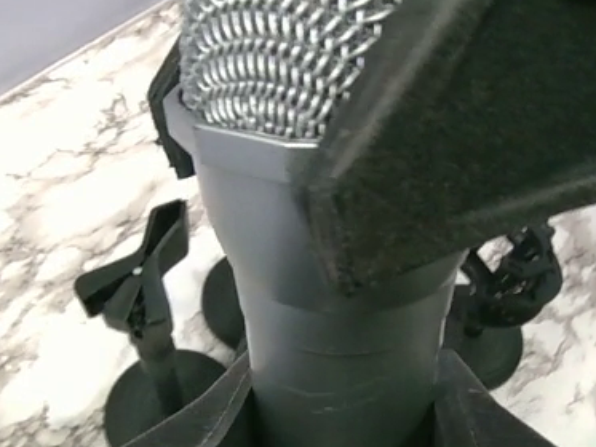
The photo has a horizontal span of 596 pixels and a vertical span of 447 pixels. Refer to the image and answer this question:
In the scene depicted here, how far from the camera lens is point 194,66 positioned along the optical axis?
0.081m

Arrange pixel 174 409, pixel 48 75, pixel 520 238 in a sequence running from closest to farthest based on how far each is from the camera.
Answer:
1. pixel 520 238
2. pixel 174 409
3. pixel 48 75

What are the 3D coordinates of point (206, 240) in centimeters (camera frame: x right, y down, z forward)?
(-8.6, 1.8, 62.4)

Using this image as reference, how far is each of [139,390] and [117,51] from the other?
416 mm

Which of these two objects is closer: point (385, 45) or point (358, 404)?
point (385, 45)

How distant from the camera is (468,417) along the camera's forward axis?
0.094 m

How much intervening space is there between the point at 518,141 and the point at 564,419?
55.7 cm

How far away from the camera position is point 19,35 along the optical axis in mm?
700

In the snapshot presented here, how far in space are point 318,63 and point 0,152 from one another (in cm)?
66.6

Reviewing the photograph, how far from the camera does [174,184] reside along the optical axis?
25.99 inches

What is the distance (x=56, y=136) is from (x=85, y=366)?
0.847 ft

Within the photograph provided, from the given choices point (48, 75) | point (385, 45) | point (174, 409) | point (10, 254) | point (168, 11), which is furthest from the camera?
point (168, 11)

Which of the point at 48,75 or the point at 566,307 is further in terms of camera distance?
the point at 48,75

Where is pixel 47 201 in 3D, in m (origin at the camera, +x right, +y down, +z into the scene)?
(-0.236, -0.018, 0.637)

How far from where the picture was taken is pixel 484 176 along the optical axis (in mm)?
65

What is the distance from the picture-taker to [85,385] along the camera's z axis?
1.749 ft

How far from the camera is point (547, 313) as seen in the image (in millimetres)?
604

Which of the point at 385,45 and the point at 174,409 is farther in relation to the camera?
the point at 174,409

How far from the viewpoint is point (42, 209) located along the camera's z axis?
0.630m

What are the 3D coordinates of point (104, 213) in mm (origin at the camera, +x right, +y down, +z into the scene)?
(-183, -8, 633)

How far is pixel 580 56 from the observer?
66 mm

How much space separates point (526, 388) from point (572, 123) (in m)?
0.546

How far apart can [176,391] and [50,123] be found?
349mm
